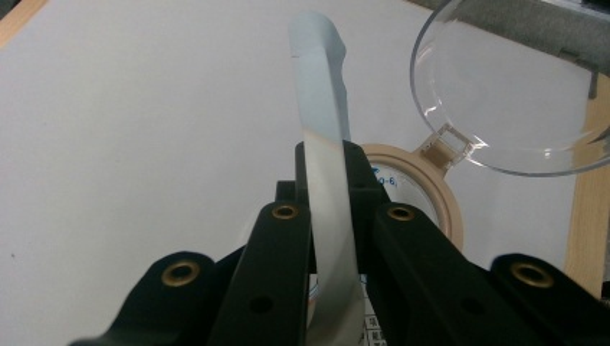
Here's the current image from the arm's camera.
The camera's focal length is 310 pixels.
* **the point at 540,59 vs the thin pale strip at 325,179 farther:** The point at 540,59.
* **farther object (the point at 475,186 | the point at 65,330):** The point at 475,186.
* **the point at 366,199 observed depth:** 3.5 inches.
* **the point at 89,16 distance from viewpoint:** 11.6 inches.
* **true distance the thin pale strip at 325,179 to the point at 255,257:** 1.3 inches.
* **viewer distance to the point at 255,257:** 2.5 inches.
